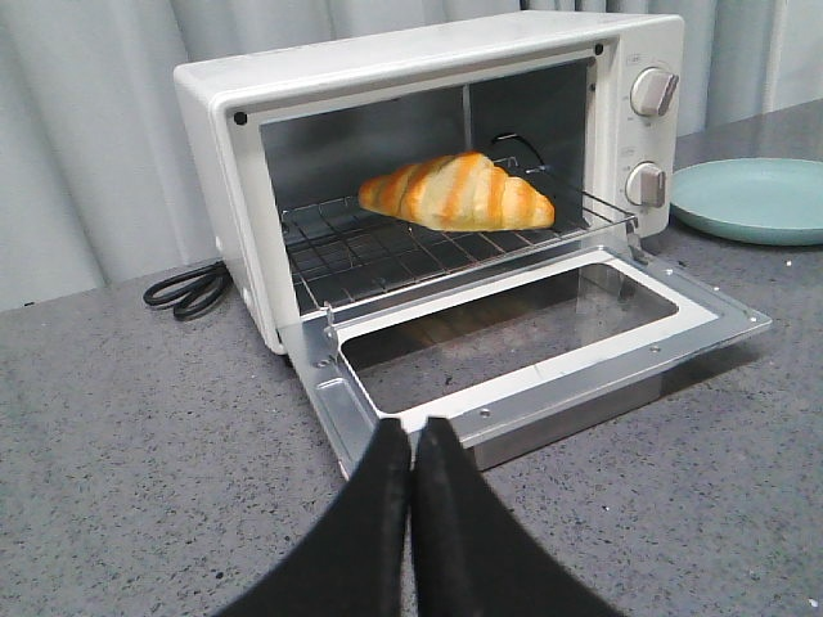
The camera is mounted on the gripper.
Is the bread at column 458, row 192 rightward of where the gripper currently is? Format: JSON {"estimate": true}
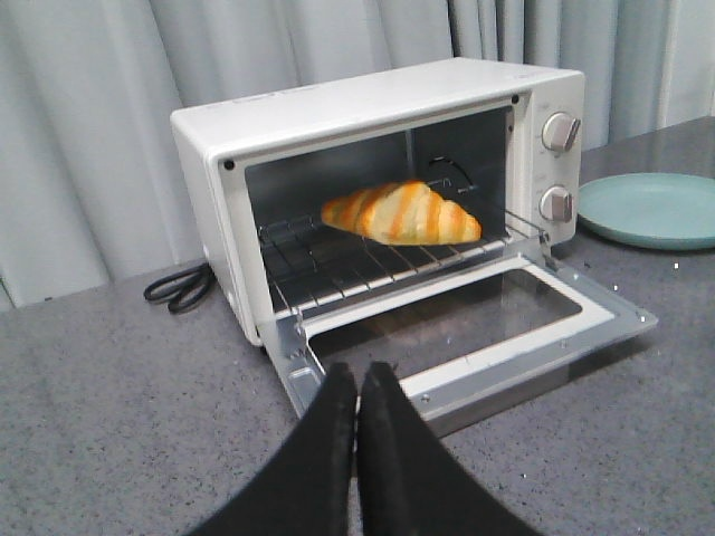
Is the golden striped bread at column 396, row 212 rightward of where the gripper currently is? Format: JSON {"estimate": true}
